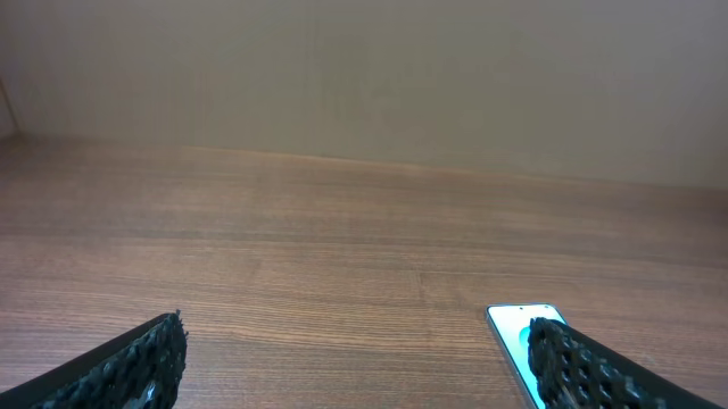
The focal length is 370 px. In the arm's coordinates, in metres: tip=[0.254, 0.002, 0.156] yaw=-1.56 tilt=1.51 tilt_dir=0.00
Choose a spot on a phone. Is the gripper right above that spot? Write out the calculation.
Phone: at (509, 317)
Where the gripper would land: below the picture
Error right in the picture ~ 0.144 m
Error up in the picture ~ 0.168 m
Picture right, in the arm's axes = (cos(yaw), sin(yaw)) = (cos(-1.56), sin(-1.56)) = (0.011, -1.000)
Picture up, in the arm's axes = (-sin(yaw), cos(yaw)) = (1.000, 0.011)
Move = error right * picture right + error up * picture up = 0.144 * (0.011, -1.000) + 0.168 * (1.000, 0.011) = (0.170, -0.142) m
Goal = tip + move = (0.254, 0.002) + (0.170, -0.142) = (0.424, -0.140) m
Distance to move = sqrt(0.170**2 + (-0.142)**2) = 0.222 m
Lined up (within 0.02 m)? 0.222 >= 0.02, so no
